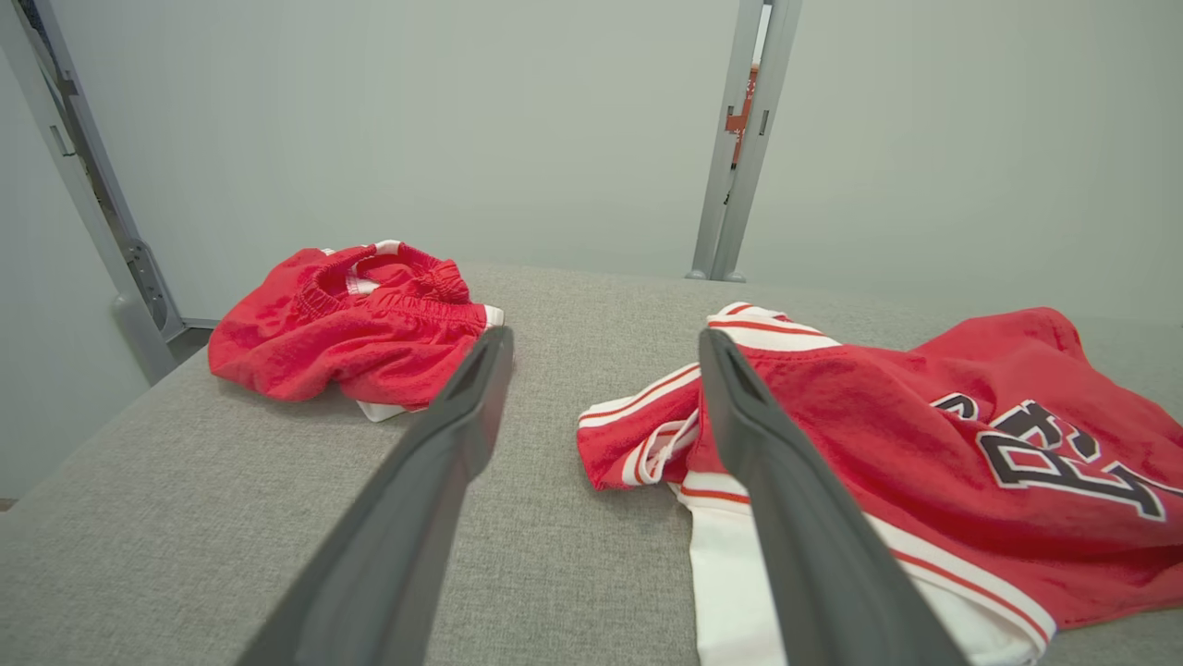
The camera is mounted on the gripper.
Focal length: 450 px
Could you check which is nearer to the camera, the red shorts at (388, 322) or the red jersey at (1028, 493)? red jersey
